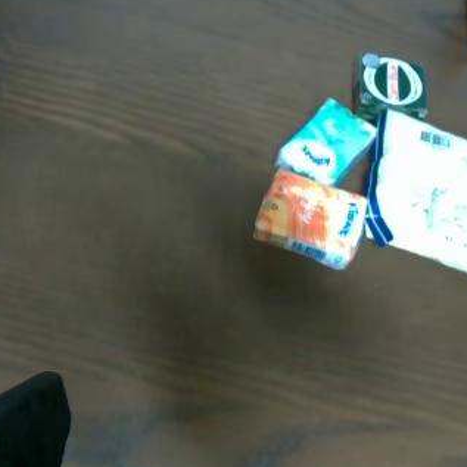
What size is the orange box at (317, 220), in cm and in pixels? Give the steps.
Real span ≈ 7.3 cm
Opposite edges: (265, 200), (360, 236)
Apparent span = sqrt((360 - 265)^2 + (236 - 200)^2) = 102 px
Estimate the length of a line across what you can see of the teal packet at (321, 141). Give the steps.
Real span ≈ 4.8 cm
Opposite edges: (305, 127), (349, 167)
Apparent span = sqrt((349 - 305)^2 + (167 - 127)^2) = 59 px
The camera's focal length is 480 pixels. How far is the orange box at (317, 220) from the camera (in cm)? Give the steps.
Depth = focal length * real span / apparent span = 480 * 7.3 / 102 = 34.4 cm
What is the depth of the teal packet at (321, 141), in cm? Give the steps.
Depth = focal length * real span / apparent span = 480 * 4.8 / 59 = 39.1 cm
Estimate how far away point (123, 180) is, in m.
0.36
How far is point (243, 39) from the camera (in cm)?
45.5
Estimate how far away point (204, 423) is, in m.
0.30
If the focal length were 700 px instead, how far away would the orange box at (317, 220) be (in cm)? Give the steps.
Depth = focal length * real span / apparent span = 700 * 7.3 / 102 = 50.1 cm
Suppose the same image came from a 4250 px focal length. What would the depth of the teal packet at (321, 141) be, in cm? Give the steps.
Depth = focal length * real span / apparent span = 4250 * 4.8 / 59 = 345.8 cm
